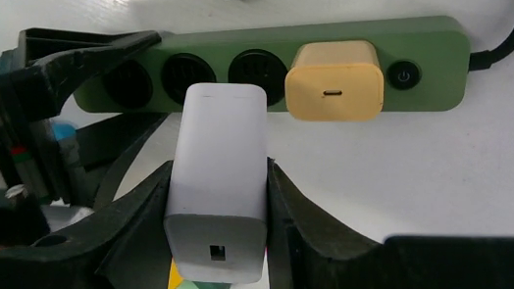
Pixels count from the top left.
Q: Tell me how wide the white plug at x=214, y=222 is. Answer in m. Round it. Format: JSON
A: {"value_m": 0.03}
Q: The white plug at x=214, y=222 — real length? Answer in m. Round it. Format: JSON
A: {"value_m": 0.07}
Q: For this photo, is the white plug at x=214, y=222 or the green power strip at x=433, y=43 closer to the camera? Format: JSON
A: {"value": "white plug"}
